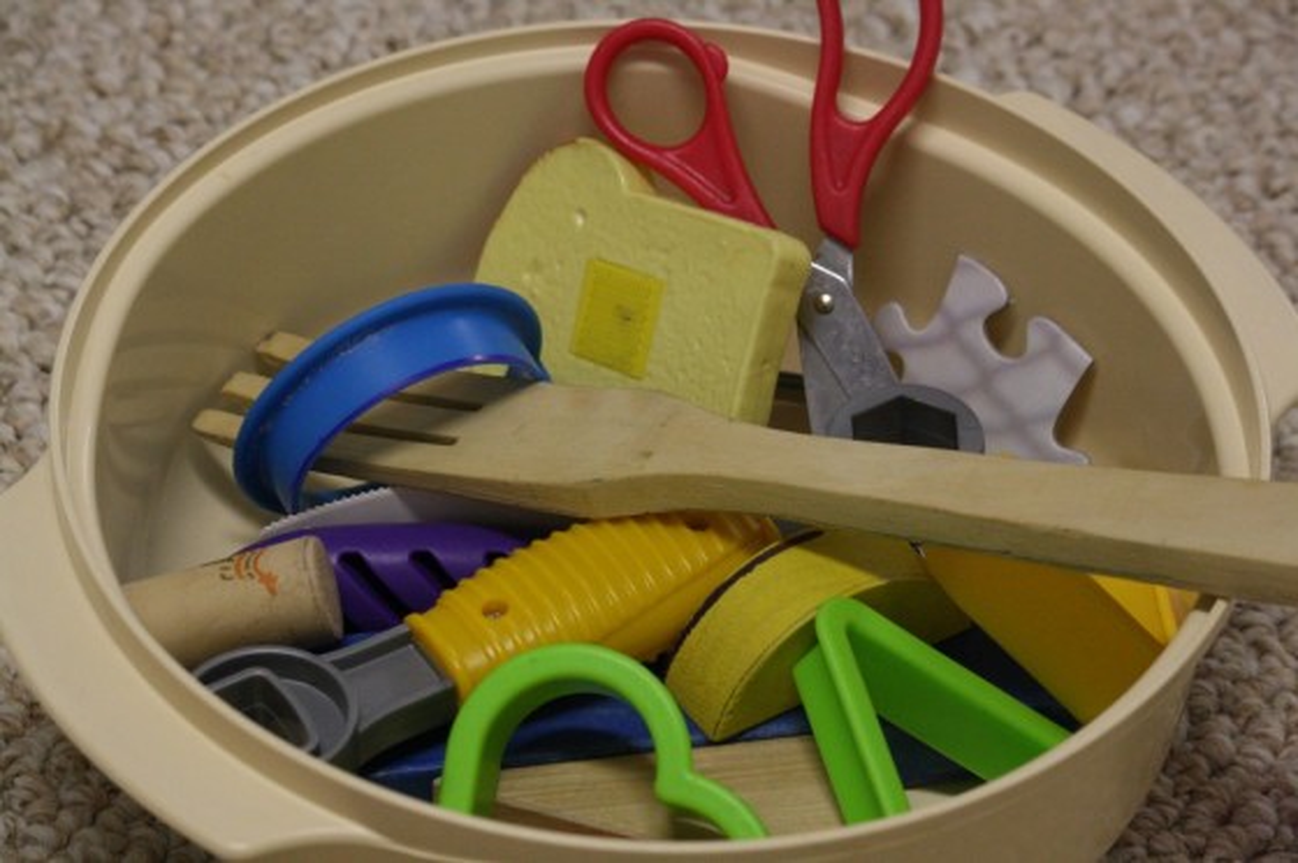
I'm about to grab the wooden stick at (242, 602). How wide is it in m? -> 0.019 m
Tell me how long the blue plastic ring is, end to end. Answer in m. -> 0.073 m
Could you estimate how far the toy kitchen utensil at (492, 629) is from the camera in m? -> 0.599 m
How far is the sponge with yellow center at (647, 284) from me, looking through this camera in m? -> 0.661 m
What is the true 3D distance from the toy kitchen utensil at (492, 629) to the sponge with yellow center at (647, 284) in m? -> 0.106 m
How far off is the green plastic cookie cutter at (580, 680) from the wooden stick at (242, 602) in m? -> 0.084 m
